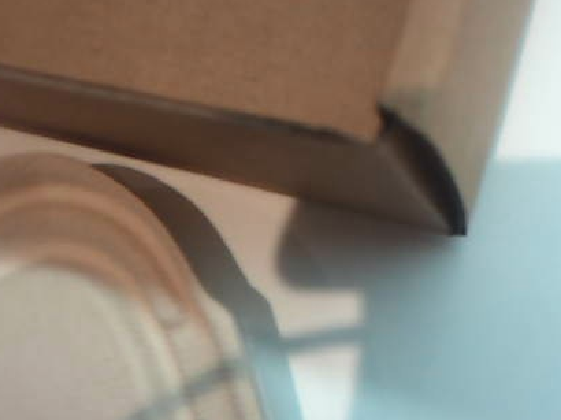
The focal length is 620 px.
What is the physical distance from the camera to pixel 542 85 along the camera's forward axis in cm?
11.4

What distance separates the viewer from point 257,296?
0.417ft

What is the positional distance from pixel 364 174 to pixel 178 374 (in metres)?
0.07

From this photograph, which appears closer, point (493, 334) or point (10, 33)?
point (493, 334)

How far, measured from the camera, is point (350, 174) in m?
0.08

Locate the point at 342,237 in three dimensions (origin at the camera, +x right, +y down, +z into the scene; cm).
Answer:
(1.2, 0.5, 12.3)

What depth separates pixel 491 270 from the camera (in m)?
0.11

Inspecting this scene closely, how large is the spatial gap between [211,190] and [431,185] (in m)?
0.07

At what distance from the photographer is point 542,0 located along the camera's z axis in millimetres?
117

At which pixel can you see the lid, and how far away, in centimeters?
(99, 360), 13.1 centimeters

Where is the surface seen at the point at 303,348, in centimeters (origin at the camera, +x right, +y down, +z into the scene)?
(0.4, 2.7, 12.1)

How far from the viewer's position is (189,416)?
121 millimetres

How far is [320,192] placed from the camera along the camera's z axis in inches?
4.21

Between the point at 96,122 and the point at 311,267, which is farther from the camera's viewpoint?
the point at 311,267

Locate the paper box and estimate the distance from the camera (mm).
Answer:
[237,32], 140 mm

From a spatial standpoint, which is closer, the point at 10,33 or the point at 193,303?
the point at 193,303

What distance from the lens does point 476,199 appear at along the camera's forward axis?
114 mm

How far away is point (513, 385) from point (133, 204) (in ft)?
0.26

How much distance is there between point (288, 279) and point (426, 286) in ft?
0.09
